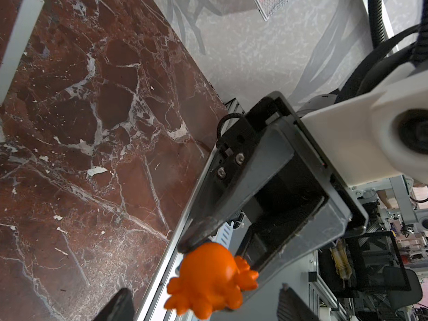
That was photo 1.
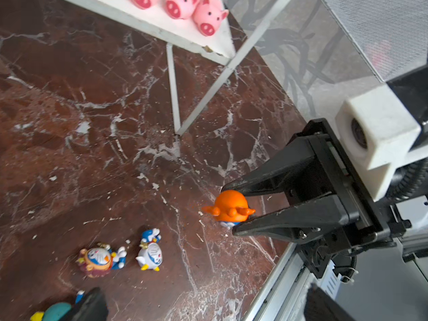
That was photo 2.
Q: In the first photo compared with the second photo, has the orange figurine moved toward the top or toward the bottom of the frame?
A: toward the bottom
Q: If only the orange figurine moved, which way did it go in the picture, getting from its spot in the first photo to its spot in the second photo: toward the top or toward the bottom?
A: toward the top
